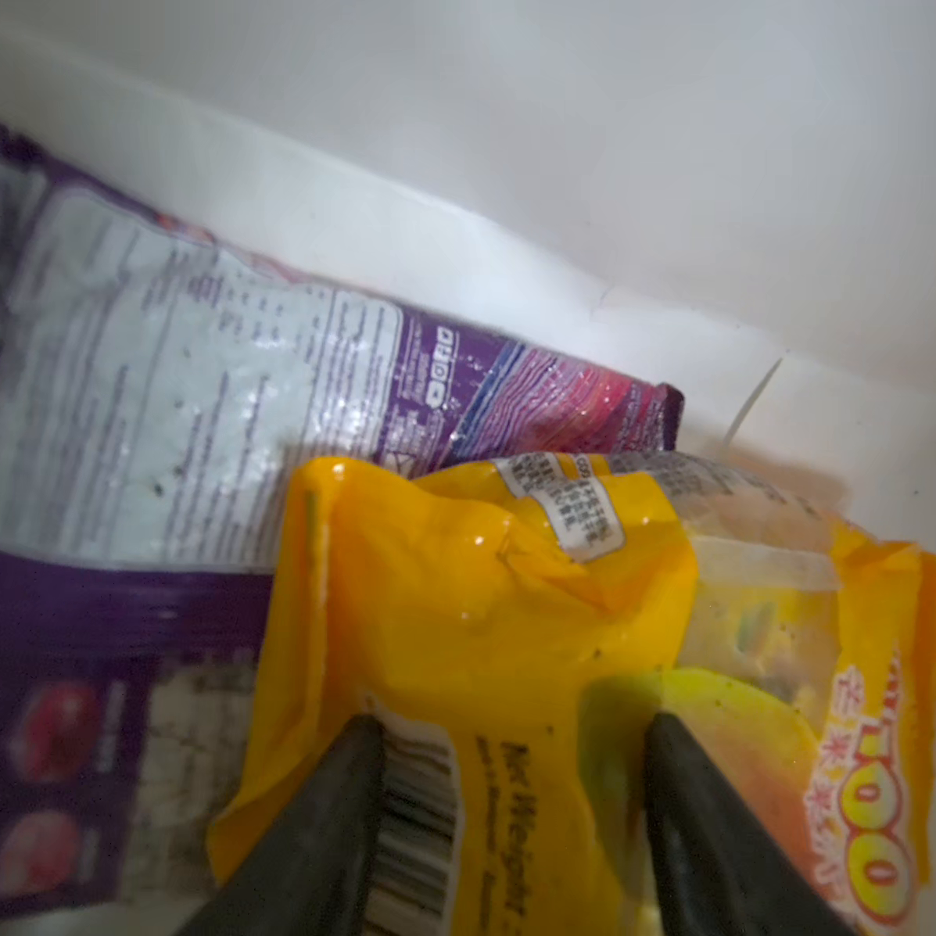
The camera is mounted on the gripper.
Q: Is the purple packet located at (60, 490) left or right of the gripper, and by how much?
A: 3.0 inches left.
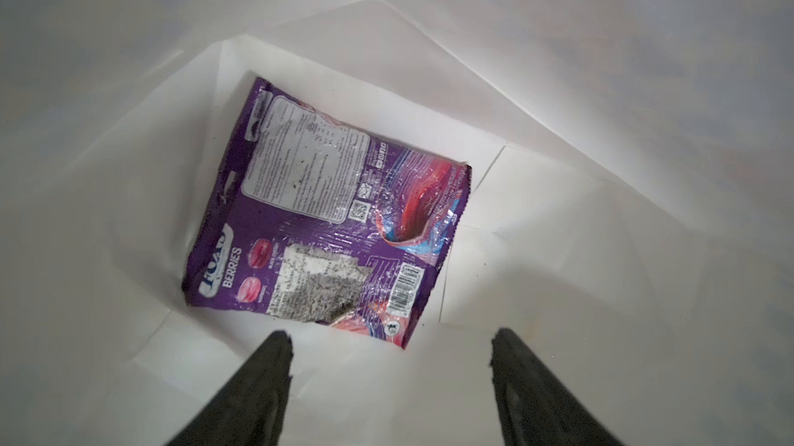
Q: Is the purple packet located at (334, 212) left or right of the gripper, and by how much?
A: 1.4 inches left.
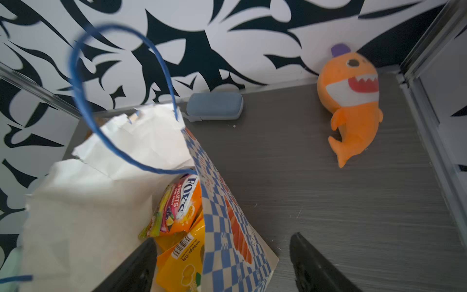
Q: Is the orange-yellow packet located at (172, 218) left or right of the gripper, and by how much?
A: 3.9 inches left.
